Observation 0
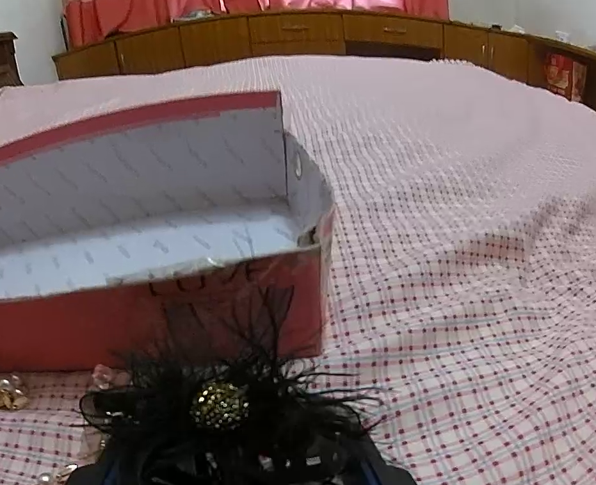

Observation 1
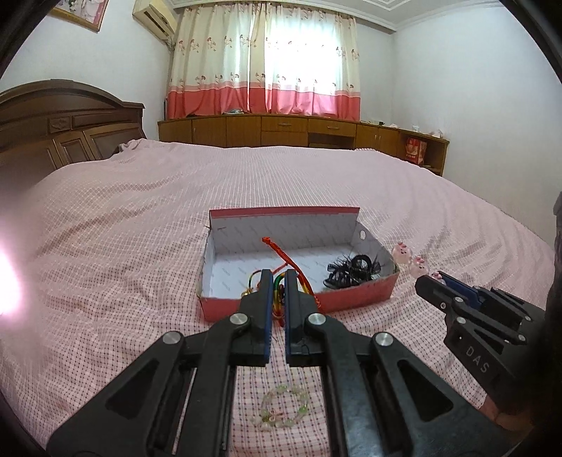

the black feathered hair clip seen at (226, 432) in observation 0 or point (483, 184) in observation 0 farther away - point (483, 184) in observation 0
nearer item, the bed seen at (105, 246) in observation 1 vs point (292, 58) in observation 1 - the bed seen at (105, 246) in observation 1
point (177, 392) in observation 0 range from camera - 83 mm
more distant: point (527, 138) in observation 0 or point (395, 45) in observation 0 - point (395, 45) in observation 0
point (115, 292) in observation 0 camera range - 132 mm
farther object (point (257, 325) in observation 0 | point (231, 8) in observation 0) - point (231, 8) in observation 0
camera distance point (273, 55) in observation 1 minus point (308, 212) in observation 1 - 1634 mm
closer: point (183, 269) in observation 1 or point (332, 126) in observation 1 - point (183, 269) in observation 1
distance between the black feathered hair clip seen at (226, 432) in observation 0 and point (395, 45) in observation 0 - 2435 mm
